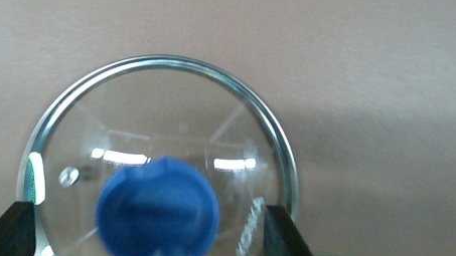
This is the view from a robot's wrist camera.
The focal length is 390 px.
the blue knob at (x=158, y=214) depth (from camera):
19.2 cm
